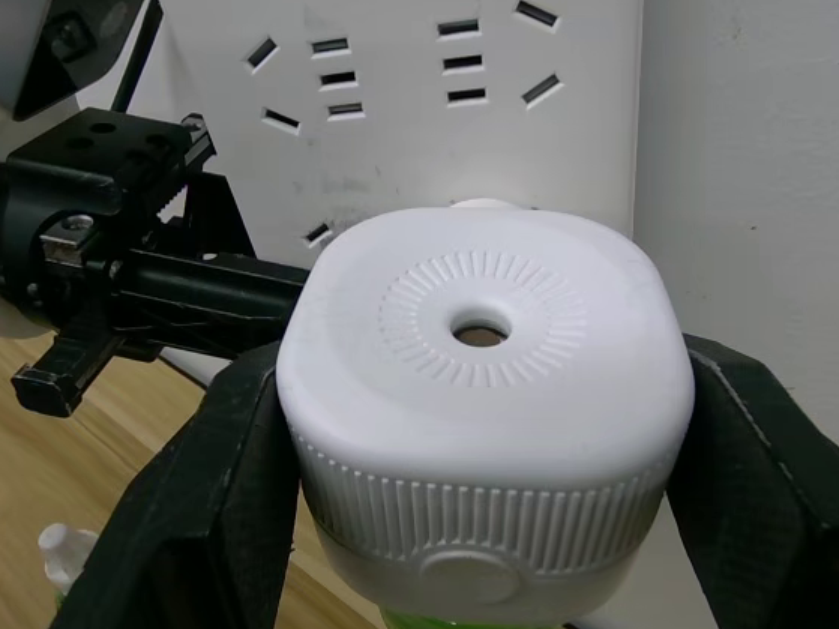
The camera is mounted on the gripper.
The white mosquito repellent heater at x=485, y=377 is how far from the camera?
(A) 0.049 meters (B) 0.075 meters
B
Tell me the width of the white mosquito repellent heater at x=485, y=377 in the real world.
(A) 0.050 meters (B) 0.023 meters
A
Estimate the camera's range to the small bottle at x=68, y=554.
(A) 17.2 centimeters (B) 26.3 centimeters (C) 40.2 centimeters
B
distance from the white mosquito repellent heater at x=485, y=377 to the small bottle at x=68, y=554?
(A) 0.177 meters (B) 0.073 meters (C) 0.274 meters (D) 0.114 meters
C
